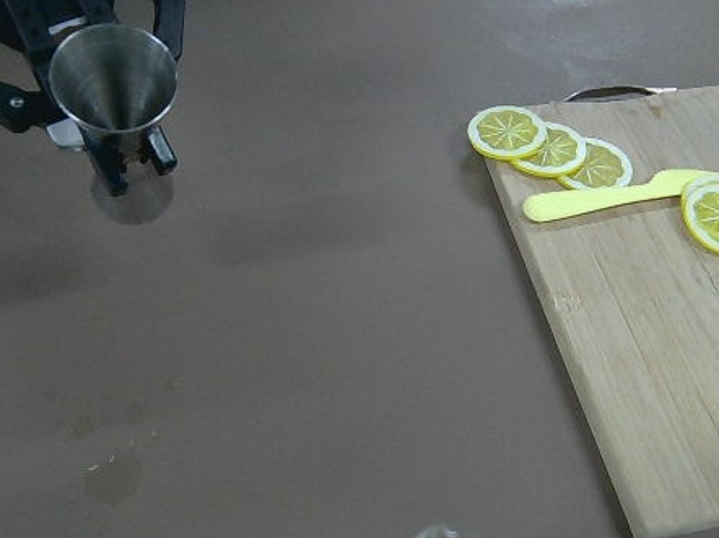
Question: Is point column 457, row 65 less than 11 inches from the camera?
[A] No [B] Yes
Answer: A

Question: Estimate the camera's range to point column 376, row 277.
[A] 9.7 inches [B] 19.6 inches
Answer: B

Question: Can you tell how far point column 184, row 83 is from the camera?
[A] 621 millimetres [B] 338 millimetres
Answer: A

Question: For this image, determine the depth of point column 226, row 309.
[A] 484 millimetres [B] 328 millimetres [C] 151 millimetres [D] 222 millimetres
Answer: A

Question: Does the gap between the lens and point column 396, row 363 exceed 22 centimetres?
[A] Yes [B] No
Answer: A

